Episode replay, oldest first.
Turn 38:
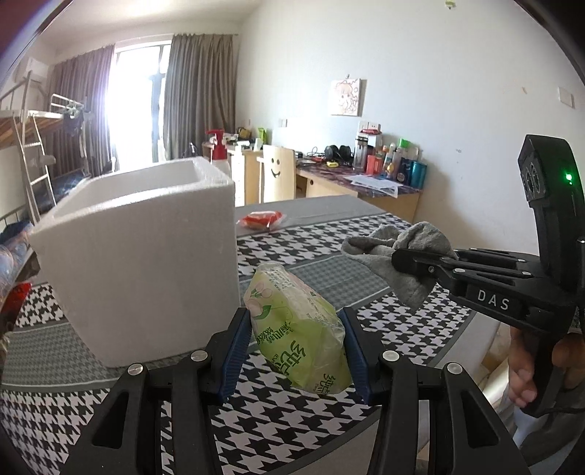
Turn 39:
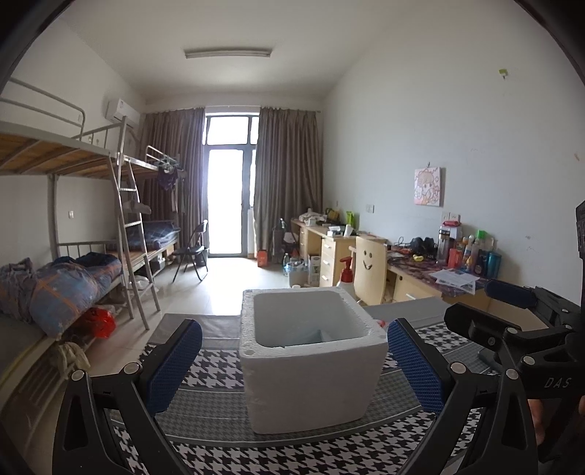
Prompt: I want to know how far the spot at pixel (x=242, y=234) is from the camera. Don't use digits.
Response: three hundred ninety-three centimetres

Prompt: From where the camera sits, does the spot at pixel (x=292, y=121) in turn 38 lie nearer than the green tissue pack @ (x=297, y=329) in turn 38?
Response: no

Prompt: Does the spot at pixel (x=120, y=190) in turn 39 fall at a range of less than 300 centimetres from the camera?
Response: yes

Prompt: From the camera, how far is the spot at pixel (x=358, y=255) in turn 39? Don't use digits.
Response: one hundred forty-nine centimetres

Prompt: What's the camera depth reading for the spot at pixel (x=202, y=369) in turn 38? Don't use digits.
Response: seven centimetres

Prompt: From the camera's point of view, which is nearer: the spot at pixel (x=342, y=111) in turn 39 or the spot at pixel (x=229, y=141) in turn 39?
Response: the spot at pixel (x=342, y=111) in turn 39

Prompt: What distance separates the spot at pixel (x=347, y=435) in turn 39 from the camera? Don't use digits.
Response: twenty-four centimetres

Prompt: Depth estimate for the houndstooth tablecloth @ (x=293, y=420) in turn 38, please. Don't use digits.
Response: fifteen centimetres

